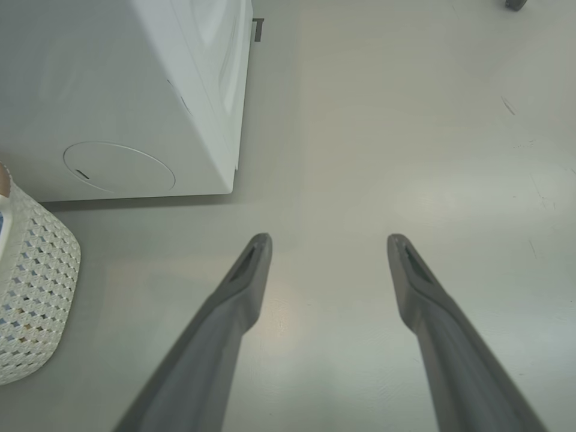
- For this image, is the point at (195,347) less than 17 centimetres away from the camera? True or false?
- true
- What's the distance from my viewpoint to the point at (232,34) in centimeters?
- The depth is 45.7 centimetres.
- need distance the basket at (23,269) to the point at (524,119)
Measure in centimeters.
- Approximately 72.3 centimetres.
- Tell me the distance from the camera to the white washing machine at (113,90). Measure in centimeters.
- 26.1 centimetres or so.
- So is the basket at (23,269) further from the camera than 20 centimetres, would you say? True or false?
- true
